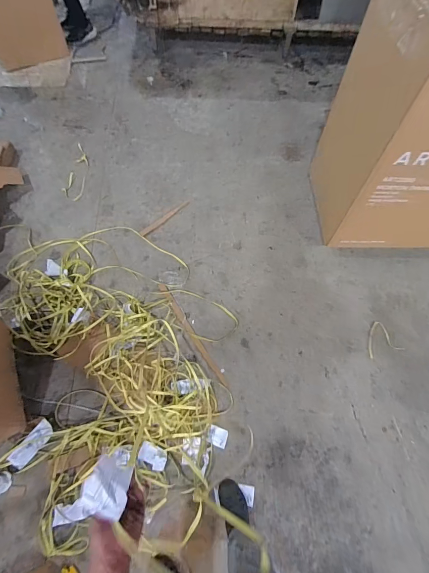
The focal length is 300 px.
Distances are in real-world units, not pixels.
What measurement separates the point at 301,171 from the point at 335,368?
1.36m

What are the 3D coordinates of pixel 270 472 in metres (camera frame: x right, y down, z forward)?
(0.248, 0.819, 1.309)

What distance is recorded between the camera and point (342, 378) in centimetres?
147.4

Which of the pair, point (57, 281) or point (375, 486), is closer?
point (375, 486)

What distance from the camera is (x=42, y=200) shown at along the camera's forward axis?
75.62 inches

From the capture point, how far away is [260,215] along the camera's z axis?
1935 millimetres

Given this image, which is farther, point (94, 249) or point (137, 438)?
point (94, 249)

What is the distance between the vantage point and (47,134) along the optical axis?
7.067ft

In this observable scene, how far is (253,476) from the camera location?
4.264 feet

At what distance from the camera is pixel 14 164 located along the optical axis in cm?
199.7

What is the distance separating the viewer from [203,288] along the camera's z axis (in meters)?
1.71

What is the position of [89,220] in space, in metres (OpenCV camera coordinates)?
(-0.782, -0.416, 1.857)

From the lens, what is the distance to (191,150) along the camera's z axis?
2176mm

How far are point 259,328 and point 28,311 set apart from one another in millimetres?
1233

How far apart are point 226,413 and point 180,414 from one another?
21.7 cm

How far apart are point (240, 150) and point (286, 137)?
39.6 centimetres

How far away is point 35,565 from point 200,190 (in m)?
2.01

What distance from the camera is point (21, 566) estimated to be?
114.7 cm

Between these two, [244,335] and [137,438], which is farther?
[244,335]

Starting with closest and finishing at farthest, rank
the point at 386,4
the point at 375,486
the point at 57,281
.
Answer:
the point at 386,4 < the point at 375,486 < the point at 57,281

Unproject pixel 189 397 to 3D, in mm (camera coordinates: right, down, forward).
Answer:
(-119, 519, 1389)

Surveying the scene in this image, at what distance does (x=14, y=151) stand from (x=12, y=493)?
6.716 ft

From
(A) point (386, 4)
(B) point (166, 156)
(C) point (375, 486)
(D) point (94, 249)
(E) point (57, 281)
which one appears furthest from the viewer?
(B) point (166, 156)
